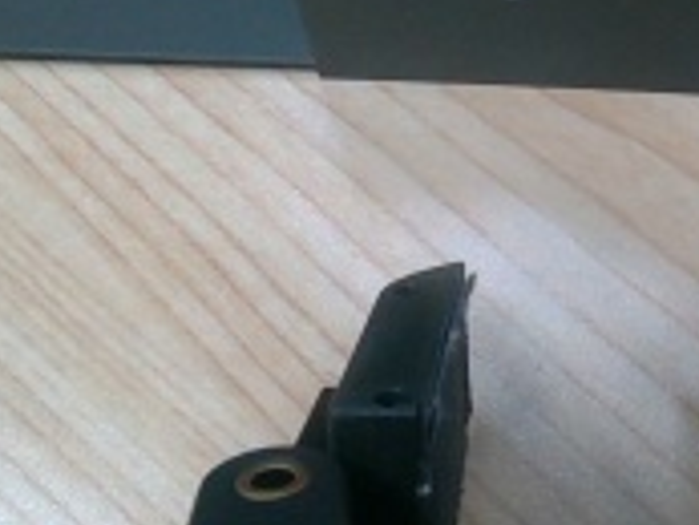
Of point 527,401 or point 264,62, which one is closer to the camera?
point 527,401

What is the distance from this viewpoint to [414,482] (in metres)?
0.069

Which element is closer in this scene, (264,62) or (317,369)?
(317,369)

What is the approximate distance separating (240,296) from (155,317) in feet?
0.039

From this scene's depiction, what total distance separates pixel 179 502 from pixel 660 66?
9.2cm

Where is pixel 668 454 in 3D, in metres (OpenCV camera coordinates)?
(0.039, 0.024, 0.103)

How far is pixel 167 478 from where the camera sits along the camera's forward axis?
0.380ft

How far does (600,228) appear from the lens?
12.3 centimetres

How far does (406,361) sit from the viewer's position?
7.5cm

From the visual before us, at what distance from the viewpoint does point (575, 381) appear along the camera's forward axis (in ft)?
0.364

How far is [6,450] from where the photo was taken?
0.123 m

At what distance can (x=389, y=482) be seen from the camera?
0.070 m

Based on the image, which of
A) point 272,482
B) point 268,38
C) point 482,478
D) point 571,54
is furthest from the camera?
point 268,38

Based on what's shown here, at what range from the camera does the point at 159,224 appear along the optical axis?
5.45 inches

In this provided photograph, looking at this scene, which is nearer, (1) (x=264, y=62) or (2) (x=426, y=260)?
(2) (x=426, y=260)

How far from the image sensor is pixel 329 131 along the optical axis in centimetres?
14.2

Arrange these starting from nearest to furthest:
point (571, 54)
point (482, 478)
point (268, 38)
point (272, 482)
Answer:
point (272, 482)
point (482, 478)
point (571, 54)
point (268, 38)

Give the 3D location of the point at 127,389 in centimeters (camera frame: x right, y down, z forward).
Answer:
(-2.9, 1.7, 12.4)

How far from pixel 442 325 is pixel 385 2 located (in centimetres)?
6.7

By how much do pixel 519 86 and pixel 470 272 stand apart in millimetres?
36

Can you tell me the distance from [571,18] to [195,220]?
0.207 feet

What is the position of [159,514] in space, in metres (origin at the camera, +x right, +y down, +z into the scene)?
(-0.023, 0.031, 0.113)
